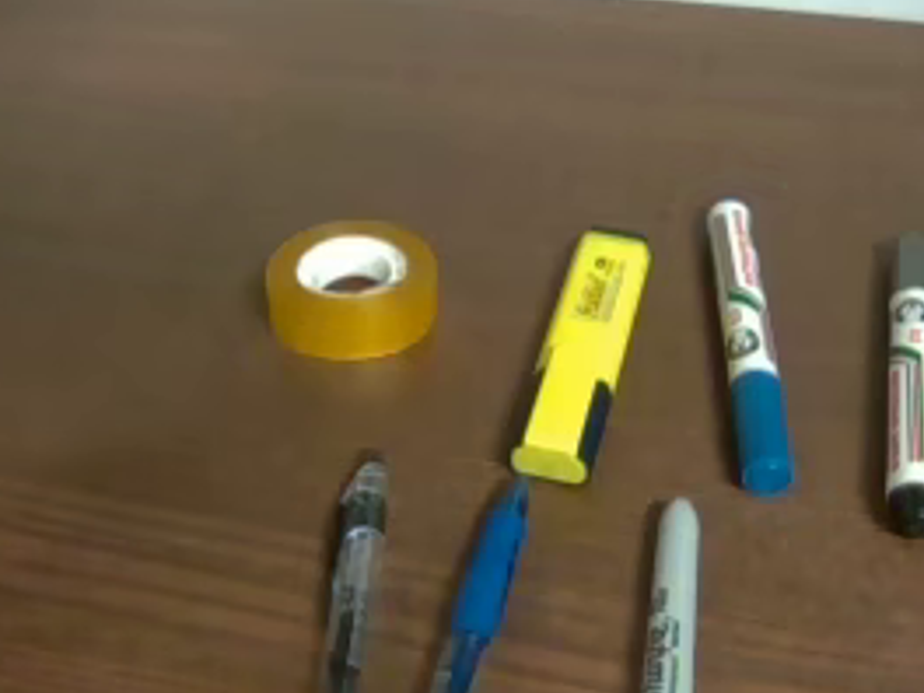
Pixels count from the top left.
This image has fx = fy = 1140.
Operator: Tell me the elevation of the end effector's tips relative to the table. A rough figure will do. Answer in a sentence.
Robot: To bring its tips level with the table, the hand must descend 158 mm.
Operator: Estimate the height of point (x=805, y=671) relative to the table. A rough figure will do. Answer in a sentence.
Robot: Point (x=805, y=671) is 0 mm above the table.
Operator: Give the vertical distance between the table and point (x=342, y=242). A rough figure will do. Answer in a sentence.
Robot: Measured up from the table, point (x=342, y=242) is at 19 mm.
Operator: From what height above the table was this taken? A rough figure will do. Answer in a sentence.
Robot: The camera is 243 mm above the table.
